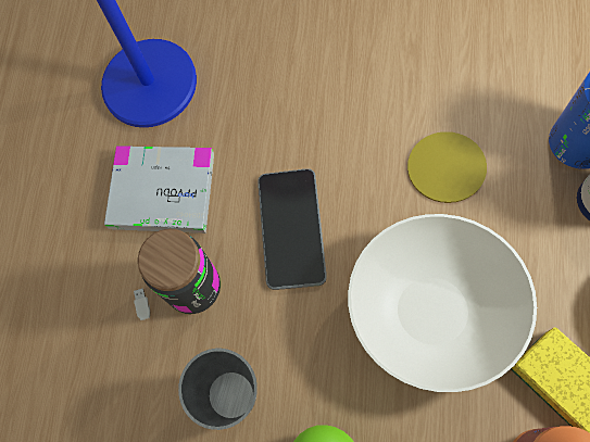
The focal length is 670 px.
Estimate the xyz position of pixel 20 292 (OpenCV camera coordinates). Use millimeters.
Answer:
(-341, 89, 801)

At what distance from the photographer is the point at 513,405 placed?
28.69 inches

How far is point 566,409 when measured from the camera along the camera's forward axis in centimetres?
69.8

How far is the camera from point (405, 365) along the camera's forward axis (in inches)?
28.53

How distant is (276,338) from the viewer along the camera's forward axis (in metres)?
0.765

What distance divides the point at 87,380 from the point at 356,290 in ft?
1.083

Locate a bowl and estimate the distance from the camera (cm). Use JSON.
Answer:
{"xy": [442, 303], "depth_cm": 76.3}

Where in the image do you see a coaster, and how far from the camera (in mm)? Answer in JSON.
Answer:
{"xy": [447, 167], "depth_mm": 815}

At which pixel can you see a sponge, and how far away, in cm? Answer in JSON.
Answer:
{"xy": [568, 380], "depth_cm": 70.7}

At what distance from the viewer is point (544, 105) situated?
83.7cm

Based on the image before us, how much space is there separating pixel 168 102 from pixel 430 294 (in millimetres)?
403

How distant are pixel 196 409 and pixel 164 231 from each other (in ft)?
0.612

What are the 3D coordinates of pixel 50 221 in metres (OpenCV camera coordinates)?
(-0.312, 0.000, 0.829)

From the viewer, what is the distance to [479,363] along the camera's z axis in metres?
0.720

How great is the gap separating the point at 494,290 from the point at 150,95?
483 mm

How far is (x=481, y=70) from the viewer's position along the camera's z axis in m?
0.858

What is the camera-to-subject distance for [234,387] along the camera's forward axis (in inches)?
29.37
